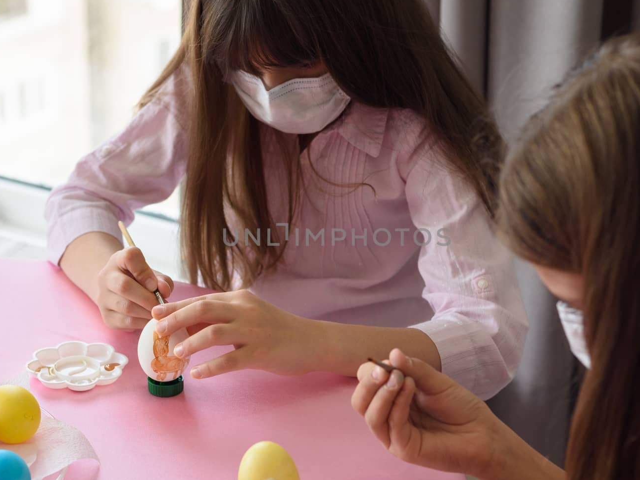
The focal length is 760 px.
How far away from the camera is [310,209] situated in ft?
3.86

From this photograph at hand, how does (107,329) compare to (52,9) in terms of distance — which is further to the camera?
(52,9)

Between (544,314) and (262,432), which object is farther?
(544,314)

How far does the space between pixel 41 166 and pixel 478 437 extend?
2.02 m

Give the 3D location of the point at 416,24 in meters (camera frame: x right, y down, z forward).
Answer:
(0.13, -0.29, 1.02)

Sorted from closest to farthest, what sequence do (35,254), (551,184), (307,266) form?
(551,184) → (307,266) → (35,254)

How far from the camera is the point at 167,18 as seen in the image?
7.06 feet

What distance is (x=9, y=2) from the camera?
7.49 ft

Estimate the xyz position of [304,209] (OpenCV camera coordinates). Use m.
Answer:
(-0.02, -0.05, 1.18)

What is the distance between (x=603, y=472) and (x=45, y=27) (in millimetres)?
2152

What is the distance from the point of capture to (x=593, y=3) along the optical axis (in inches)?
48.7

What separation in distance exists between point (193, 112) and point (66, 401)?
47 cm

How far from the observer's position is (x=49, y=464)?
0.67 meters

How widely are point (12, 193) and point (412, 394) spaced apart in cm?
198

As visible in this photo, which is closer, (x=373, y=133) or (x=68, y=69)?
(x=373, y=133)

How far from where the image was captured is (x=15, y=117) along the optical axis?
2.43 m

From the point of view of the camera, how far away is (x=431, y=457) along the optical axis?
0.70m

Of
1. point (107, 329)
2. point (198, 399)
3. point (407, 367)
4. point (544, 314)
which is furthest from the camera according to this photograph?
point (544, 314)

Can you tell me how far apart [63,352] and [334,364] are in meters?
0.31

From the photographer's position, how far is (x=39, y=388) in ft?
2.71

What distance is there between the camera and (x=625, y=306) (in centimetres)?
54

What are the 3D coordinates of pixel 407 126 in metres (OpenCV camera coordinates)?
(0.12, -0.16, 1.07)

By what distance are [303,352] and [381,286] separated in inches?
14.3
